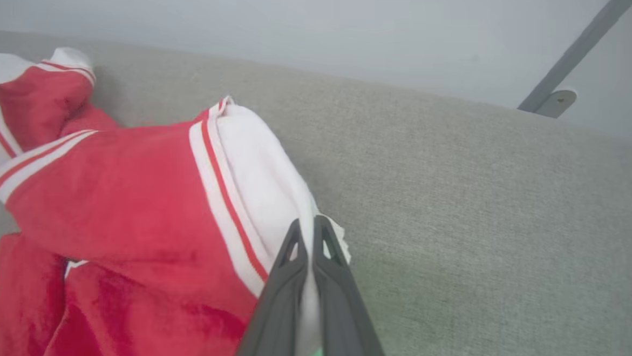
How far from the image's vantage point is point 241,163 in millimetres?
136

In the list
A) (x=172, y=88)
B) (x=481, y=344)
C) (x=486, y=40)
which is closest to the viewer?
(x=481, y=344)

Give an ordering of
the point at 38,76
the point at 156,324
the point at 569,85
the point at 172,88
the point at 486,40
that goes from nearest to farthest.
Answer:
the point at 156,324 < the point at 38,76 < the point at 172,88 < the point at 486,40 < the point at 569,85

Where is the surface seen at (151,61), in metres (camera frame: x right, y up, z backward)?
(-0.199, 0.140, -0.309)

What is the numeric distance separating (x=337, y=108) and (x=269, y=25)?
0.23m

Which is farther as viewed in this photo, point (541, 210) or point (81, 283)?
point (541, 210)

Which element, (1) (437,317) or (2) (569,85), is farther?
(2) (569,85)

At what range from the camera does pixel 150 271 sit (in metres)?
0.13

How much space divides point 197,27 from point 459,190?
0.46 meters

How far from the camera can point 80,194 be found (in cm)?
13.7

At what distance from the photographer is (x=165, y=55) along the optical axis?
31.6 centimetres

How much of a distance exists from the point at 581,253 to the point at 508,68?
29.3cm

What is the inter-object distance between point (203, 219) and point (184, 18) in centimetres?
44.3

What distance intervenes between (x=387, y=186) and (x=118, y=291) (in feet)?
0.65

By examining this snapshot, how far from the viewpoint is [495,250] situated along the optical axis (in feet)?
0.67

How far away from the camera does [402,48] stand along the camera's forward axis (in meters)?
0.40

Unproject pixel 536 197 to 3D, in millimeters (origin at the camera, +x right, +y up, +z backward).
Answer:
(189, -17, -231)

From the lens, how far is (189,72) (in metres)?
0.30

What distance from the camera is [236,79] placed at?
292mm

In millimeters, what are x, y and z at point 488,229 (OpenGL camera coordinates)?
(134, -40, -211)

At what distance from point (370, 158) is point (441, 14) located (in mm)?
252

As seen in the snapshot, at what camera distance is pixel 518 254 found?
203 mm

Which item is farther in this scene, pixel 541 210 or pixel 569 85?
pixel 569 85
